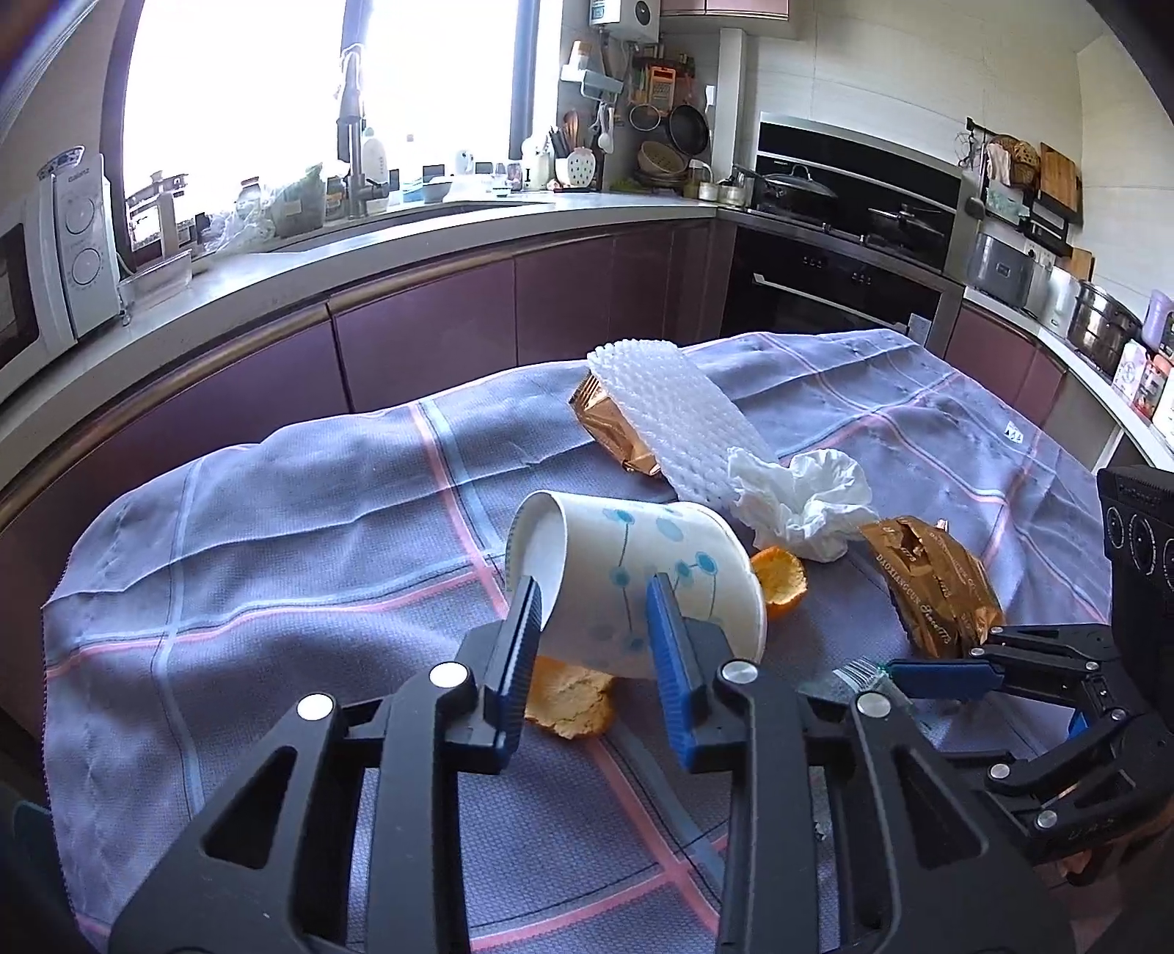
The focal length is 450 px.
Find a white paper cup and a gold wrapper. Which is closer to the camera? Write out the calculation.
White paper cup: pixel (593, 555), depth ≈ 11.5 cm
Gold wrapper: pixel (596, 412), depth ≈ 24.0 cm
Compare the depths: 11.5 < 24.0
Answer: white paper cup
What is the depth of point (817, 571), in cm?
20.3
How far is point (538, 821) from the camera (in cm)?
11.0
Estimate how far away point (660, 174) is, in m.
1.611
